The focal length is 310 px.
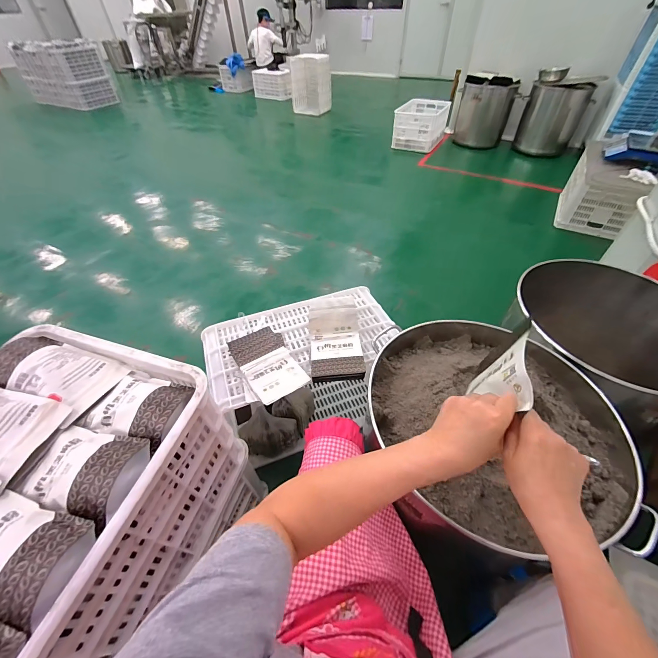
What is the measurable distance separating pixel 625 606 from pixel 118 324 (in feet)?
6.388

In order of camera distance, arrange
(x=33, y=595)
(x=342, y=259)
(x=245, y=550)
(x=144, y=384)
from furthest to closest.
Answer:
(x=342, y=259) > (x=144, y=384) > (x=33, y=595) > (x=245, y=550)

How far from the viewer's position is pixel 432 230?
1.907 m

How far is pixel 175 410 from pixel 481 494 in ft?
1.831

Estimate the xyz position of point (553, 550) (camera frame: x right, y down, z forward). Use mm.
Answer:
(225, 221, 307)

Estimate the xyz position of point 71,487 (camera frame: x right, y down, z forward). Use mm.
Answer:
(-341, 211, 408)

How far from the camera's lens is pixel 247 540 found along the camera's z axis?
11.28 inches

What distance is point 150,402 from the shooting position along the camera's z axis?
0.493 m

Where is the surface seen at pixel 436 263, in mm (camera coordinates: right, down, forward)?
(639, -389, 1829)

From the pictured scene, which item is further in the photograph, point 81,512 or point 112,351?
point 112,351

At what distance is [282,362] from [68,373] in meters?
0.458

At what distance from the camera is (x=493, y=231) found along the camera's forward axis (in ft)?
5.771

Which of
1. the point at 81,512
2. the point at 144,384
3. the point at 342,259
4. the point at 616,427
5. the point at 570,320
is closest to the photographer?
the point at 81,512

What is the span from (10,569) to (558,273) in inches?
56.86

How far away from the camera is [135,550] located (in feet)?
1.499

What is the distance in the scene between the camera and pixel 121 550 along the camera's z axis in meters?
0.428

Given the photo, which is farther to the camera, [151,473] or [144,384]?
[144,384]

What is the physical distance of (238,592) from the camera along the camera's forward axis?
232 millimetres

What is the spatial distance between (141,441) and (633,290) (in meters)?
1.330

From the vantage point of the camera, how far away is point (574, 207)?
83.35 inches

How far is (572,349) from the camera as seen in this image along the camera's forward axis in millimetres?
1020

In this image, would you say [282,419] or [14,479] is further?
[282,419]

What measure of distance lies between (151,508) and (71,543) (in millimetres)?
113
